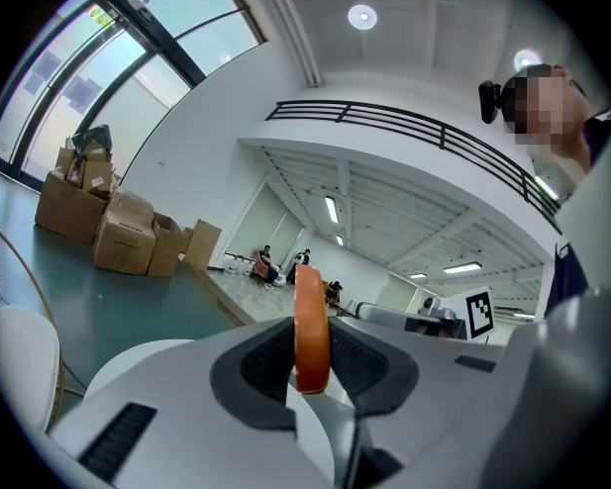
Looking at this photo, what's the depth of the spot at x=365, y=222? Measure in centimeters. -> 359.5 centimeters
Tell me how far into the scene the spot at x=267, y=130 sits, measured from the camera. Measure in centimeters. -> 211.1 centimeters
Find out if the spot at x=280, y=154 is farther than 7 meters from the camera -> Nope
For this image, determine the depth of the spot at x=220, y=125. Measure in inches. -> 77.0 inches
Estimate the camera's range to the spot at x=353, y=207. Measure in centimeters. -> 328.8 centimeters
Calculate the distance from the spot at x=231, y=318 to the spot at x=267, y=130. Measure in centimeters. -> 287.8 centimeters
